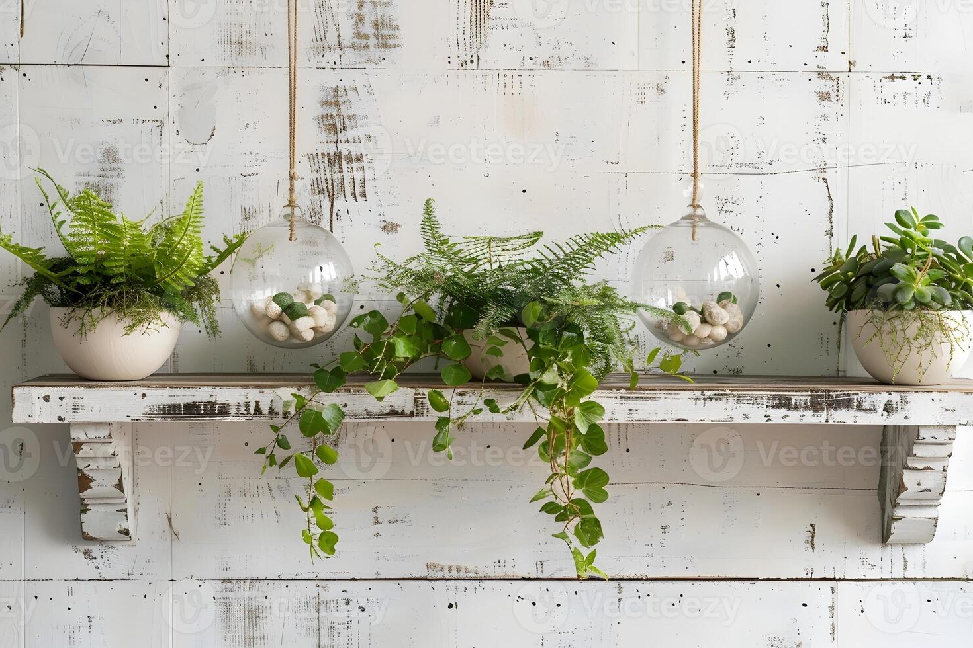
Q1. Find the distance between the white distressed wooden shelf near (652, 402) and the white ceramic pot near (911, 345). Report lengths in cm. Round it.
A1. 25 cm

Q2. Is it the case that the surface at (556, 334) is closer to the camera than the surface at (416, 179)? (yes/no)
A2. Yes

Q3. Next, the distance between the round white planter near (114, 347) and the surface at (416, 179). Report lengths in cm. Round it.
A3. 35 cm

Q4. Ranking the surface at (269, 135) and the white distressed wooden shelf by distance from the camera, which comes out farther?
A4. The surface at (269, 135)

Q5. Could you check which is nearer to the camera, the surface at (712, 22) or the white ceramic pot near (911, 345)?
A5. The white ceramic pot near (911, 345)

